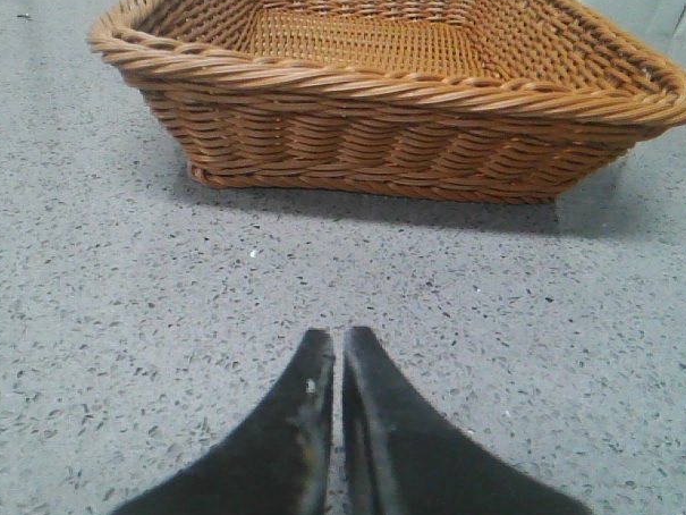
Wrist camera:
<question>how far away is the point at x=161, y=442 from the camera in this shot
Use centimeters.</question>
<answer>About 15.2 cm</answer>
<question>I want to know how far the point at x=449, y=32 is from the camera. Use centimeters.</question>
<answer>About 45.8 cm</answer>
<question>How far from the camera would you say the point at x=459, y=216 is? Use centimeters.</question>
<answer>About 25.7 cm</answer>
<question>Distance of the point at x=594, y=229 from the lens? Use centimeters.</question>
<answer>About 25.9 cm</answer>
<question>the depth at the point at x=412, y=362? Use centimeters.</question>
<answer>About 18.4 cm</answer>
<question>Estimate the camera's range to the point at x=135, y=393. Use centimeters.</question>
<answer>About 16.4 cm</answer>
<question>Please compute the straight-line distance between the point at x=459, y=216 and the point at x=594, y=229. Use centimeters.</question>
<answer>About 6.2 cm</answer>
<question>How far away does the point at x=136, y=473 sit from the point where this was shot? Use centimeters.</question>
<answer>About 14.5 cm</answer>
